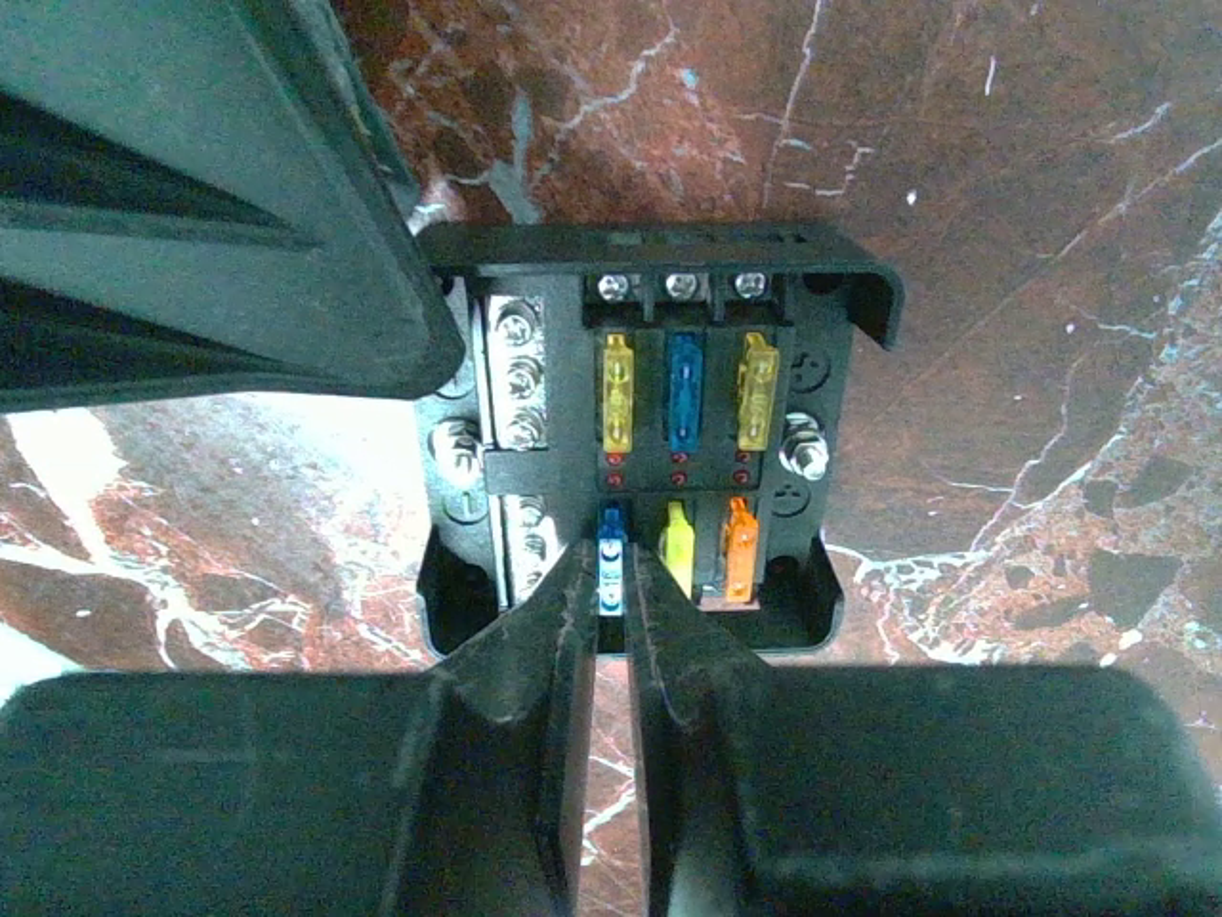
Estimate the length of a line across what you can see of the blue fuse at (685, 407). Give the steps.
True size ≈ 2.2 cm
Edge pixels: (685, 333), (685, 451)
Size in the image = 451 − 333 = 118 px
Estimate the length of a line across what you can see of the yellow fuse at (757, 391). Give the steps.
True size ≈ 2.1 cm
Edge pixels: (756, 450), (759, 333)
Size in the image = √((759 − 756)² + (450 − 333)²) = 117 px
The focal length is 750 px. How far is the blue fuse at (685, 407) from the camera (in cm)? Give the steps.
Depth = focal length × true size ÷ size in the image = 750 × 2.2 ÷ 118 = 14.0 cm
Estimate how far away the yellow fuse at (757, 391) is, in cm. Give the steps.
Depth = focal length × true size ÷ size in the image = 750 × 2.1 ÷ 117 = 13.5 cm
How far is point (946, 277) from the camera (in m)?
0.15
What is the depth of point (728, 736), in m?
0.03
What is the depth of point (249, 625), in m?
0.19
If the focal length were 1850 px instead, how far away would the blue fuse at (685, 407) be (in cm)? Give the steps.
Depth = focal length × true size ÷ size in the image = 1850 × 2.2 ÷ 118 = 34.5 cm
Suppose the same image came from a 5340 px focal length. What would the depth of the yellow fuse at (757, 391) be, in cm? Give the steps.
Depth = focal length × true size ÷ size in the image = 5340 × 2.1 ÷ 117 = 95.8 cm
